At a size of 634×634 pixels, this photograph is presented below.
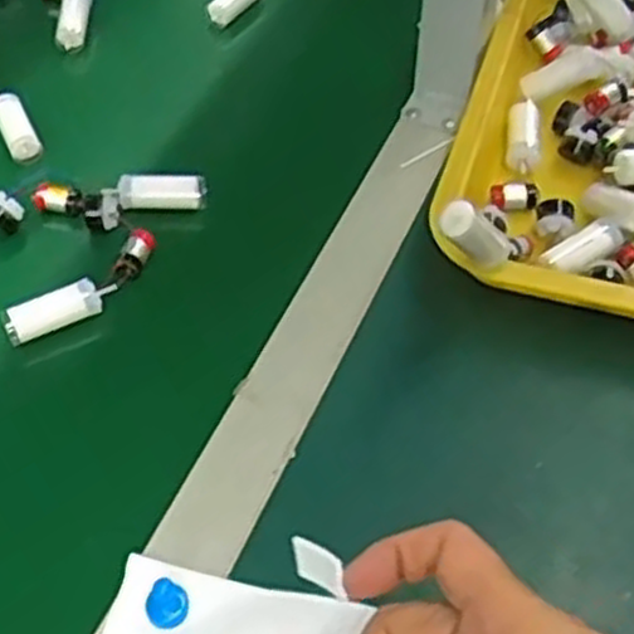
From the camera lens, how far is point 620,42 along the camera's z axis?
0.663m

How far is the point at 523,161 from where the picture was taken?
0.590 metres

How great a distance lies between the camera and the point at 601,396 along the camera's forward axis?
1.623 ft

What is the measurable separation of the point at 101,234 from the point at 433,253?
0.660 feet

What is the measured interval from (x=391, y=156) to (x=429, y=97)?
61 mm

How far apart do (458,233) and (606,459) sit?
13.3 centimetres

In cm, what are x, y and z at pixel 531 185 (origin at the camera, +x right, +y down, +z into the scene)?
(12.8, -7.9, 57.3)

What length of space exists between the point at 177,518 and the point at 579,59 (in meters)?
0.371

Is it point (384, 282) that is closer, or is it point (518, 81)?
point (384, 282)

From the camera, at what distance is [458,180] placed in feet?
1.819

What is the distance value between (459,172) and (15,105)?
299 millimetres

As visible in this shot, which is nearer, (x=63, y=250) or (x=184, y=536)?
(x=184, y=536)

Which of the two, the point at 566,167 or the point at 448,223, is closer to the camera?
the point at 448,223

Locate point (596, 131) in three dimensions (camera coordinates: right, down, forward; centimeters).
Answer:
(17.2, -11.4, 58.8)

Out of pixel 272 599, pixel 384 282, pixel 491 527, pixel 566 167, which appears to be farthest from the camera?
pixel 566 167

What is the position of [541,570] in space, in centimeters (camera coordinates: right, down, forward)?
(10.3, 11.6, 44.2)

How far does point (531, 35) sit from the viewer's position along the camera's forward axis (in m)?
0.660

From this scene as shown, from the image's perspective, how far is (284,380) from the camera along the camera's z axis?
0.499m

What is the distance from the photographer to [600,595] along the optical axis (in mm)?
432

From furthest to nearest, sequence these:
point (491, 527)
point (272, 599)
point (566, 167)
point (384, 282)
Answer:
point (566, 167) > point (384, 282) > point (491, 527) > point (272, 599)

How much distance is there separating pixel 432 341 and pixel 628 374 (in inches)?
4.03

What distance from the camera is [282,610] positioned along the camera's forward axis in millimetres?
413

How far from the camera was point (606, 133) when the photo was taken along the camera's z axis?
23.65 inches
